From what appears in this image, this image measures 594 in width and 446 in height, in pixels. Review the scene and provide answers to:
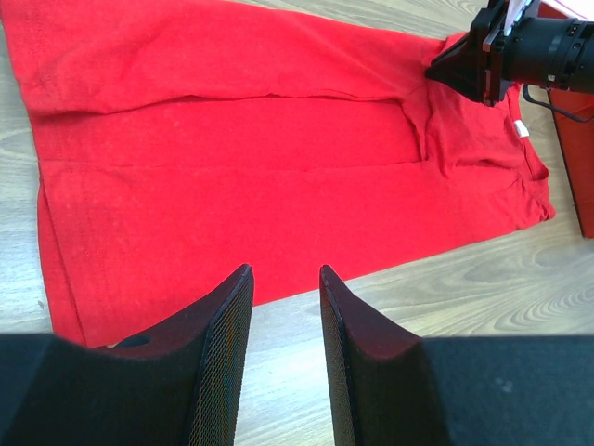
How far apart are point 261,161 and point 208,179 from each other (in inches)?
2.04

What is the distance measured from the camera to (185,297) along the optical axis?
0.264m

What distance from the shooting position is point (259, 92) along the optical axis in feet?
1.065

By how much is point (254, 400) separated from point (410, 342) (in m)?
0.245

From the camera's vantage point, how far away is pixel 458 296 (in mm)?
418

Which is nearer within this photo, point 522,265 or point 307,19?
point 307,19

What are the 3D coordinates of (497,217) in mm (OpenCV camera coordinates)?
(255, -12, 464)

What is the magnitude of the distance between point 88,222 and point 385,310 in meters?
0.270

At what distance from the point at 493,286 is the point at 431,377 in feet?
1.581

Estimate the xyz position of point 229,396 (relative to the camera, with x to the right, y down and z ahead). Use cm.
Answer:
(-2.0, 4.7, 10.1)

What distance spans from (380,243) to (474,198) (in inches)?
6.50

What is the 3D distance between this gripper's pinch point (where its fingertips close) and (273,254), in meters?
0.157

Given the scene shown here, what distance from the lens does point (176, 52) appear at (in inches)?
11.55

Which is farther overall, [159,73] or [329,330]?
[159,73]

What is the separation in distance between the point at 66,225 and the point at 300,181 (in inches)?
7.31

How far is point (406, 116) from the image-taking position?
1.376 feet

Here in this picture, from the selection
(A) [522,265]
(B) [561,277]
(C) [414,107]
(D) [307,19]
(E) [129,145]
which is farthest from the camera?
(B) [561,277]

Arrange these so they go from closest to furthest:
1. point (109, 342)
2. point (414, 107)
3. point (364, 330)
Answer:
point (364, 330), point (109, 342), point (414, 107)

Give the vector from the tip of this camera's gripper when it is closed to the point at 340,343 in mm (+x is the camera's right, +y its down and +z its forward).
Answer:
(15, 6, -71)

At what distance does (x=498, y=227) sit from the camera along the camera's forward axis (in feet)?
1.517

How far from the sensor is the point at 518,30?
329 mm

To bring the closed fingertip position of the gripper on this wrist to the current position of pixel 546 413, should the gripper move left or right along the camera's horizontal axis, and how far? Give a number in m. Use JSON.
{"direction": "right", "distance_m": 0.027}

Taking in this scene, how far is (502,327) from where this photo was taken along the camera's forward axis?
1.467 feet

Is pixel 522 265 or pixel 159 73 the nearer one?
pixel 159 73

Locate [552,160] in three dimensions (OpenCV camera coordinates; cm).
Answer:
(41.0, -10.9, 58.2)

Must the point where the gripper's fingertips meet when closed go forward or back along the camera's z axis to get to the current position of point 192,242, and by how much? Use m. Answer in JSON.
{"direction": "forward", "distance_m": 0.126}

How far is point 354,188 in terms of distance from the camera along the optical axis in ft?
1.184
